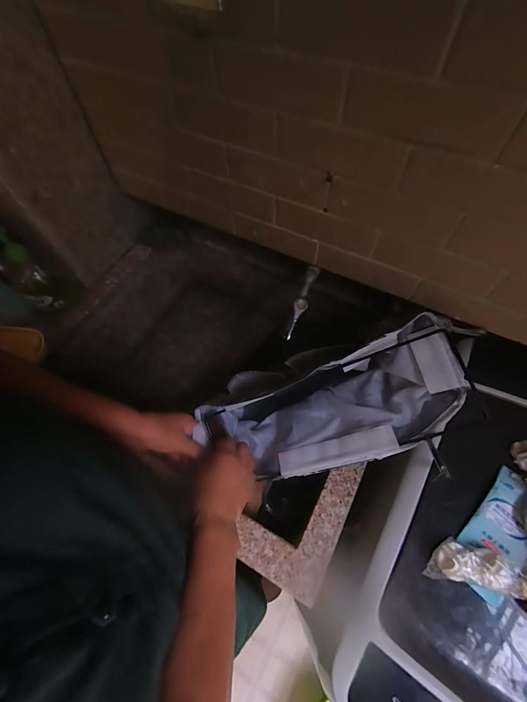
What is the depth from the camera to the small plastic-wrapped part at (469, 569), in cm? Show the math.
Edges: (431, 555), (526, 578)
True size across the view ≈ 10.5 cm
Size in the image = √((526 − 431)² + (578 − 555)²) = 98 px
Focal length ≈ 310 px
Depth = focal length × true size ÷ size in the image = 310 × 10.5 ÷ 98 = 33.2 cm
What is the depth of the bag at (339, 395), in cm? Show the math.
Edges: (194, 429), (483, 333)
True size across the view ≈ 45.5 cm
Size in the image = √((483 − 194)² + (429 − 333)²) = 305 px
Depth = focal length × true size ÷ size in the image = 310 × 45.5 ÷ 305 = 46.2 cm
